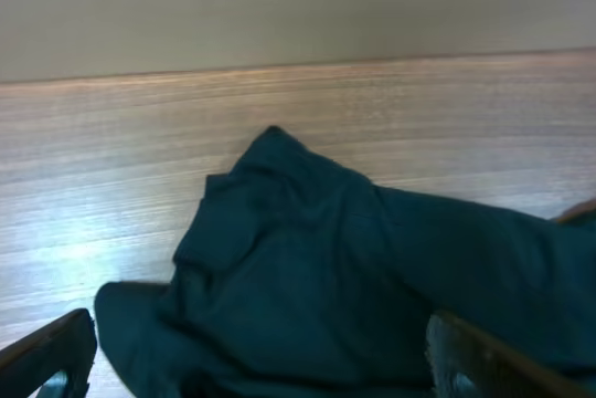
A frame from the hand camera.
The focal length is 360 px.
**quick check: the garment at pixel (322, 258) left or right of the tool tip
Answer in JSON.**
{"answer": "right"}

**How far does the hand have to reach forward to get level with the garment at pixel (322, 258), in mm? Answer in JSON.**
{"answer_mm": 224}

